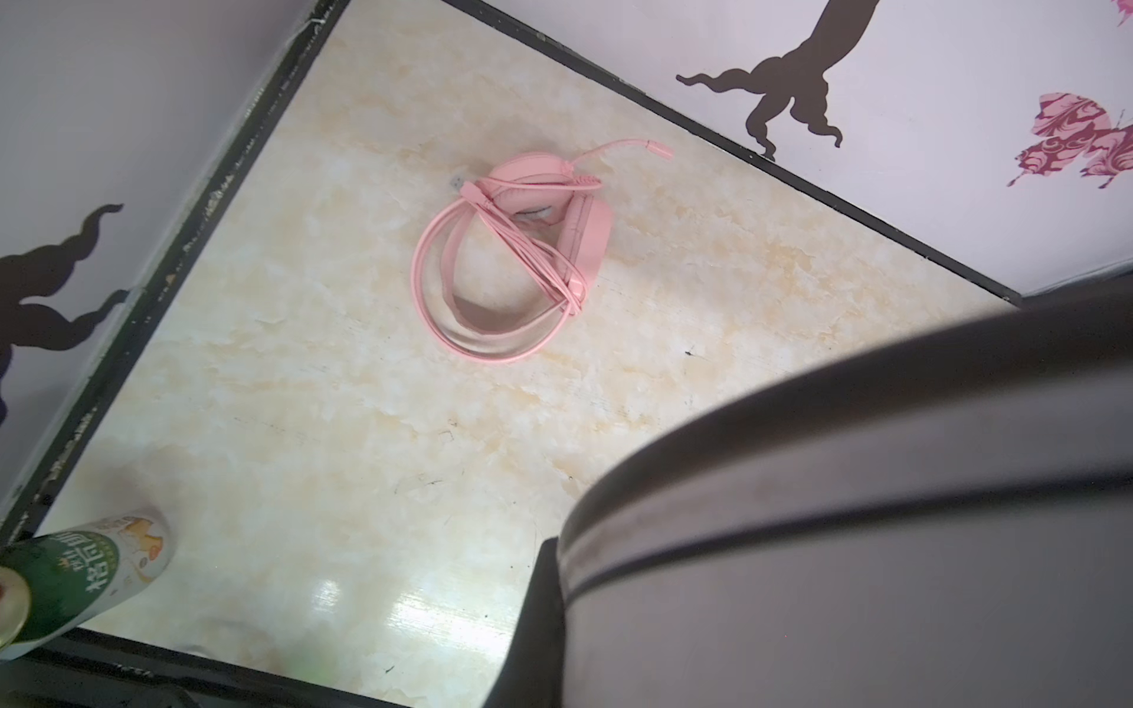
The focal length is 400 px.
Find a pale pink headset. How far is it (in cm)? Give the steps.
Location: (533, 190)
Opposite edges: (459, 190), (598, 271)
Apparent span = sqrt((598 - 459)^2 + (271 - 190)^2) = 161 px
True span: about 15.7 cm
Depth = focal length * true span / apparent span = 400 * 15.7 / 161 = 39.0 cm
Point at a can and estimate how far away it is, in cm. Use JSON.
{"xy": [112, 551], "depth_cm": 29.7}
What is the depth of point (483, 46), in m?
0.51
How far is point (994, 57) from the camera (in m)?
0.43
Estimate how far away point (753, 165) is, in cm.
61.2
